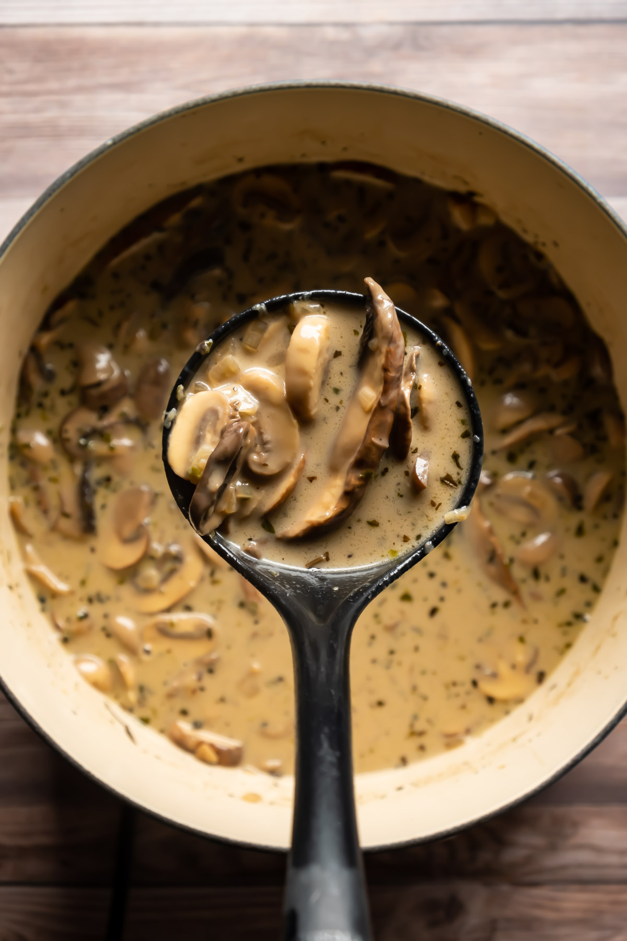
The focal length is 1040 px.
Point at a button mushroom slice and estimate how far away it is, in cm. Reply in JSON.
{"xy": [360, 421], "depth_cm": 29.1}
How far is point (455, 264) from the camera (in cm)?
38.0
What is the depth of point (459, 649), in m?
0.370
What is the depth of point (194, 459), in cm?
29.9
